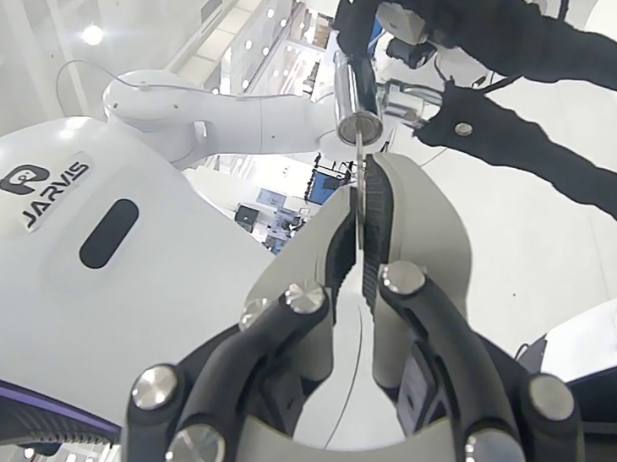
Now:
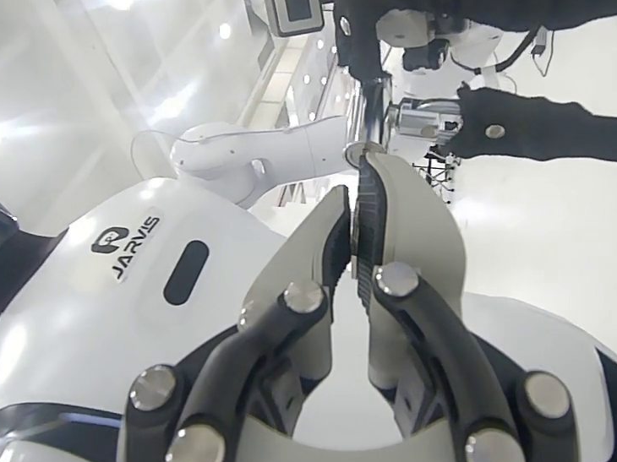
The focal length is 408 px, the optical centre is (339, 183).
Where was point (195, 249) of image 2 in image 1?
[123, 209]
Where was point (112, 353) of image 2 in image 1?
[8, 311]
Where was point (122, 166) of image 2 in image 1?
[25, 88]
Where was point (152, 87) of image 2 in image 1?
[75, 7]
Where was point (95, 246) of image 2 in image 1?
[4, 182]
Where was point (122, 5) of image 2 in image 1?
out of view
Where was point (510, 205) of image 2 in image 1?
hidden
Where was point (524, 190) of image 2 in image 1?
hidden
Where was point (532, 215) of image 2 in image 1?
hidden
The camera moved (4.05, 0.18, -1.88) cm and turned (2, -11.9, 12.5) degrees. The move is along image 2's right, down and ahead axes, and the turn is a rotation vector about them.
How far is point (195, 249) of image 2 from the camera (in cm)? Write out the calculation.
Same point in image 1: (123, 209)
Lens distortion: too large to triangulate
Estimated depth ≈ 41.1 cm
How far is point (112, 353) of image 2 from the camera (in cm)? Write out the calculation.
Same point in image 1: (8, 311)
Lens distortion: too large to triangulate
Estimated depth ≈ 33.2 cm
